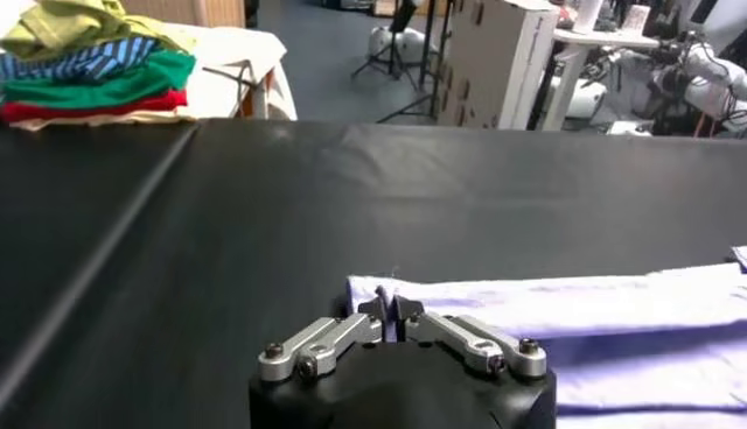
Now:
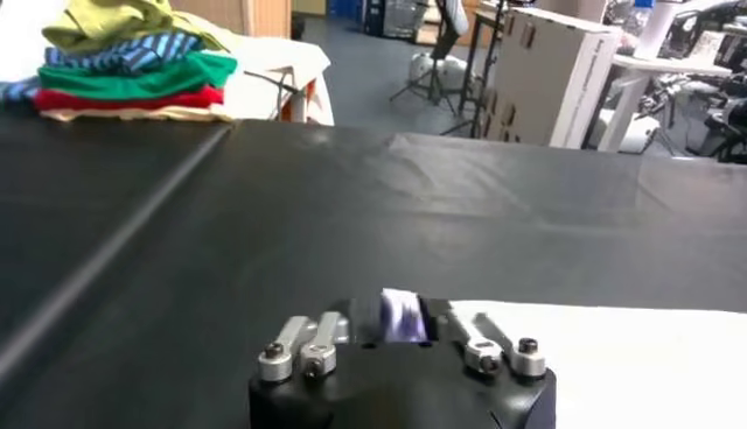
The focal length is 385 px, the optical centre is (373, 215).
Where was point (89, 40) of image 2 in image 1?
[47, 49]
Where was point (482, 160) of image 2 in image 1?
[428, 146]
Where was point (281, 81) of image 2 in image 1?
[240, 75]
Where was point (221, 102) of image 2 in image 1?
[185, 103]
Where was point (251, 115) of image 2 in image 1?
[214, 114]
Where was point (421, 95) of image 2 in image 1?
[382, 69]
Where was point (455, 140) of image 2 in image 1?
[402, 127]
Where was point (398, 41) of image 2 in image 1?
[357, 13]
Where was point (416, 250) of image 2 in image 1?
[365, 229]
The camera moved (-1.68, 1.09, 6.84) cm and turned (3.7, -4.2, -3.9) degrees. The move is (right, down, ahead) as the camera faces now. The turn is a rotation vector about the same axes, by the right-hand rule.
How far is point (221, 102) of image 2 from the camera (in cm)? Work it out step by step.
Match in image 1: (185, 103)
Lens distortion: small
With the camera's turn undone = (185, 103) rotated by (-3.7, 4.2, 3.9) degrees = (228, 122)
Disparity in y = 122 - 102 = 20 px
Pixels from centre = 122 - 215 = -93 px
Depth = (focal length * move down - pixels from centre * move ahead) / disparity = (385 * 1.09 - (-93) * 6.84) / 20 = (419.65 - (-636.12)) / 20 = 1055.77 / 20 = 52.8 cm
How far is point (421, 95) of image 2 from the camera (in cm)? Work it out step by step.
Match in image 1: (382, 69)
Lens distortion: small
With the camera's turn undone = (382, 69) rotated by (-3.7, 4.2, 3.9) degrees = (419, 98)
Disparity in y = 98 - 95 = 3 px, too small to triangulate
Depth by eye: about 344.7 cm
